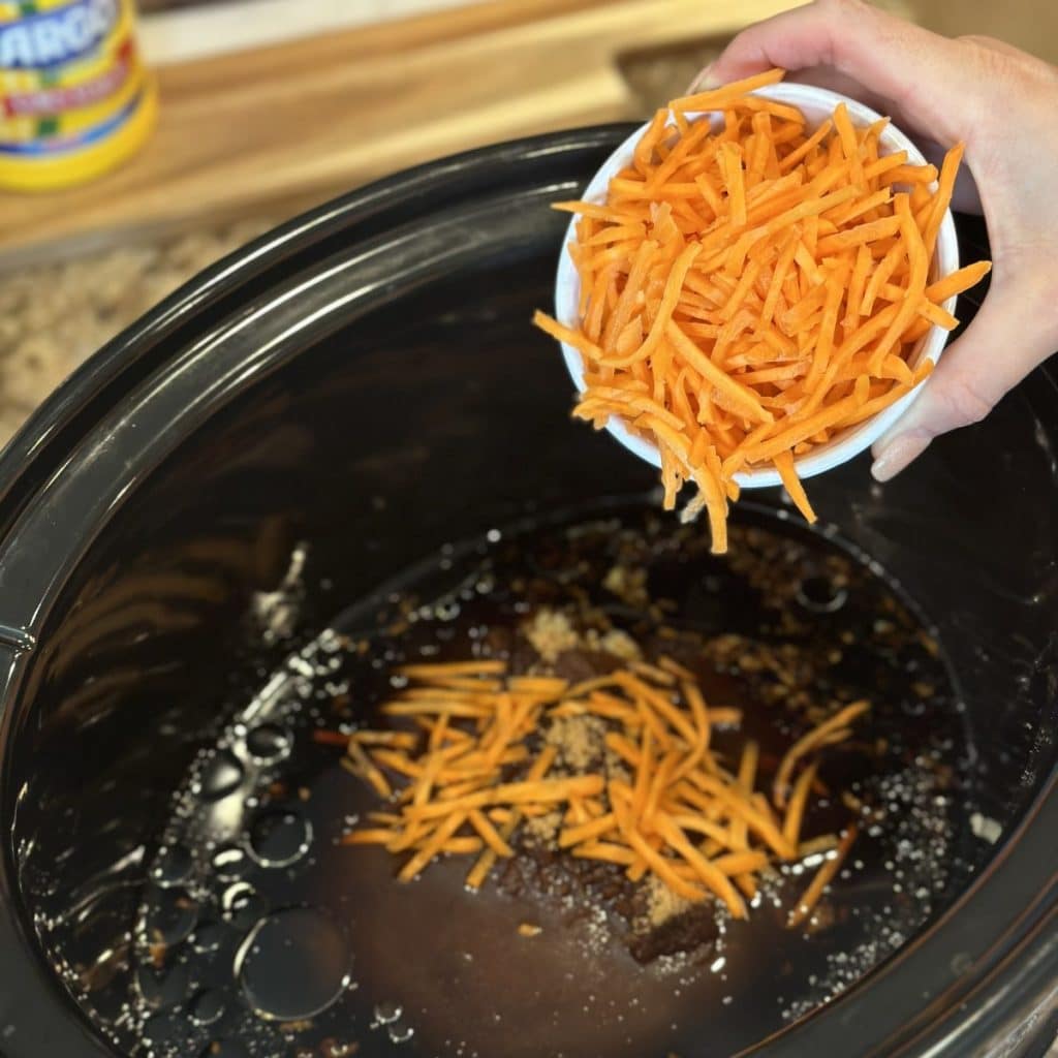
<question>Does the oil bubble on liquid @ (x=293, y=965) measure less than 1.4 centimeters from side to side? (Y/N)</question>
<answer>N</answer>
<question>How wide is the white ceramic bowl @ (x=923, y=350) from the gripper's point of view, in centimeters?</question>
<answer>The white ceramic bowl @ (x=923, y=350): about 9.4 centimeters.</answer>
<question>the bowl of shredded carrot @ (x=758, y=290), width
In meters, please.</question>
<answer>About 0.094 meters.</answer>
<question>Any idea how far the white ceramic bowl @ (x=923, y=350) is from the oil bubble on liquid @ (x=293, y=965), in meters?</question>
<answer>It comes to 0.216 meters.</answer>
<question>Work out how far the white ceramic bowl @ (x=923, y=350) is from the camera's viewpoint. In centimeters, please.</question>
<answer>Its depth is about 47.4 centimeters.</answer>
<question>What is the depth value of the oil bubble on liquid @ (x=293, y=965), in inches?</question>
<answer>About 20.5 inches from the camera.</answer>
